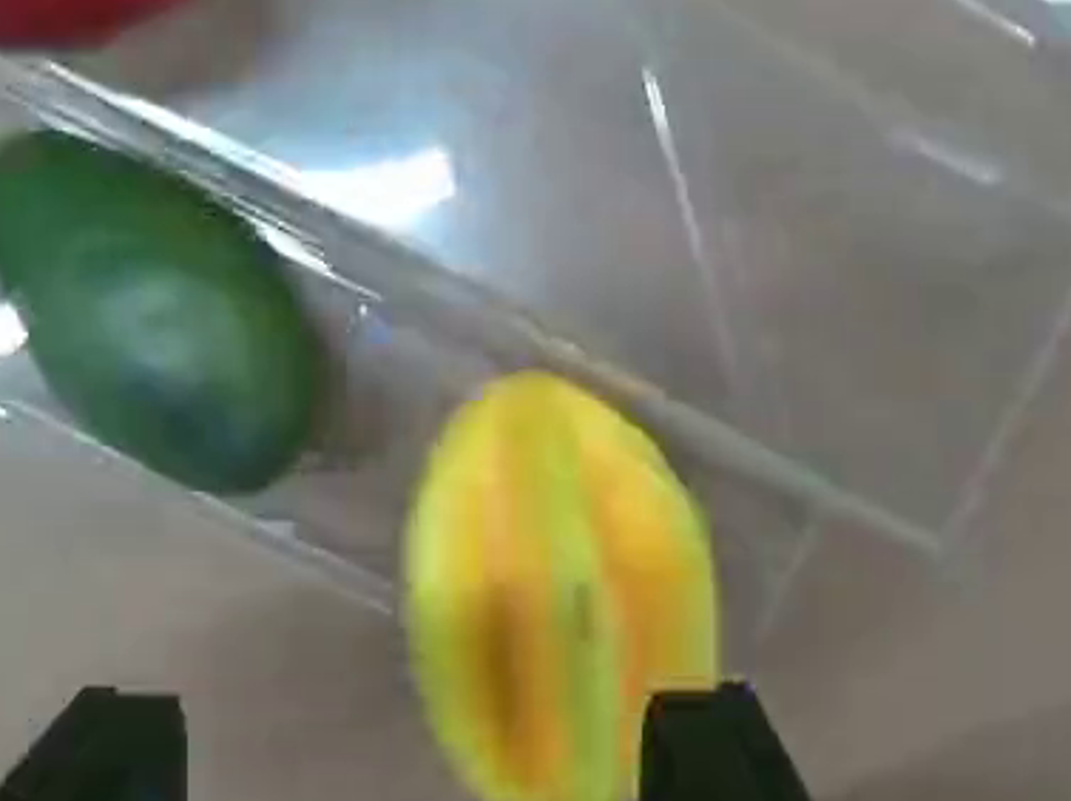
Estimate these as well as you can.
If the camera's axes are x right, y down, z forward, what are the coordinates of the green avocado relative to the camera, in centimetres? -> (-7.1, -1.1, 22.9)
